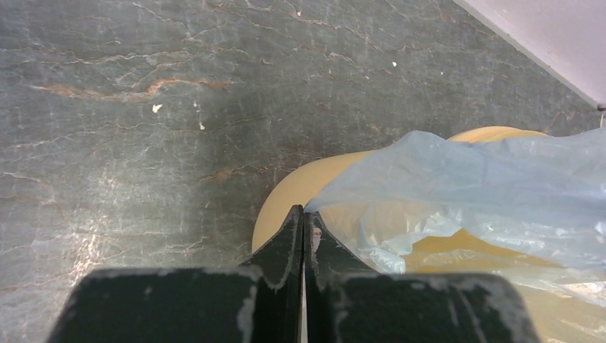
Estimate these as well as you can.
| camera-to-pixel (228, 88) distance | 344 mm |
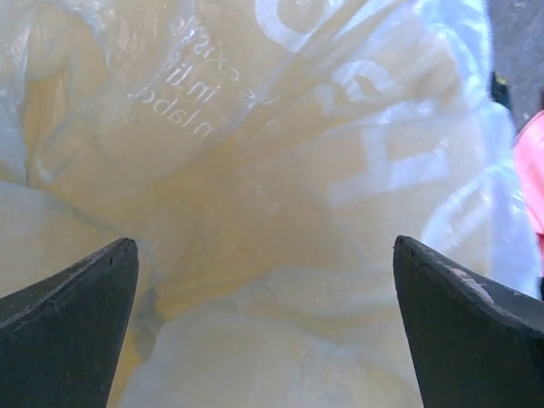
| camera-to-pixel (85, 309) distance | 106 mm |
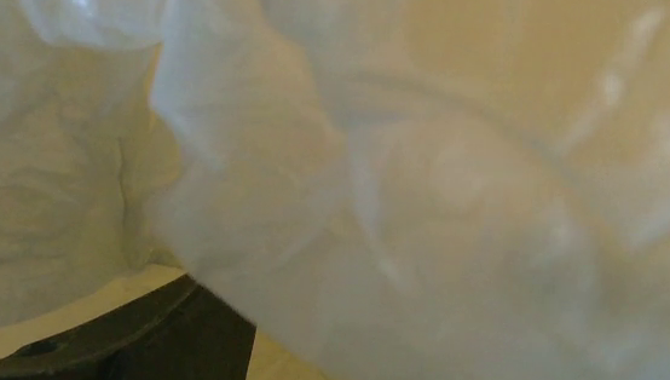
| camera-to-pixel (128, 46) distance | 170 mm |
